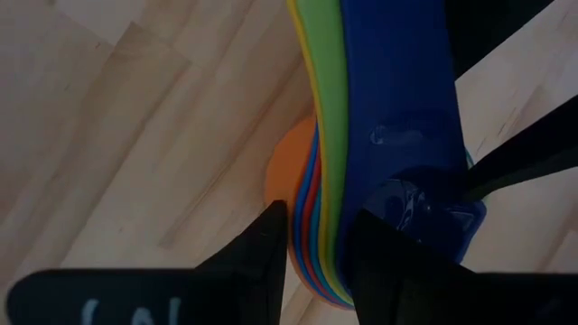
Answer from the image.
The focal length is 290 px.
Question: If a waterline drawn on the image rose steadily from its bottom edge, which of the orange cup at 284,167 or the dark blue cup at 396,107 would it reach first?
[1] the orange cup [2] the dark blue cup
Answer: 1

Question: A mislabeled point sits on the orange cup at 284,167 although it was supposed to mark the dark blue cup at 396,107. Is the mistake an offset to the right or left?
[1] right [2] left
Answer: 2

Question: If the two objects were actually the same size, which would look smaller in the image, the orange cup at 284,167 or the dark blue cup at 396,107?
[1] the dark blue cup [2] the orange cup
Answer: 2

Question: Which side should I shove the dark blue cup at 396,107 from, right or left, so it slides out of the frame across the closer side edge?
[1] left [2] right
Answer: 1

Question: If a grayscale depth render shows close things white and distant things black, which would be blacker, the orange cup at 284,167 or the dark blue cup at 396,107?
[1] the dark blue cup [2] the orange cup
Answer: 2

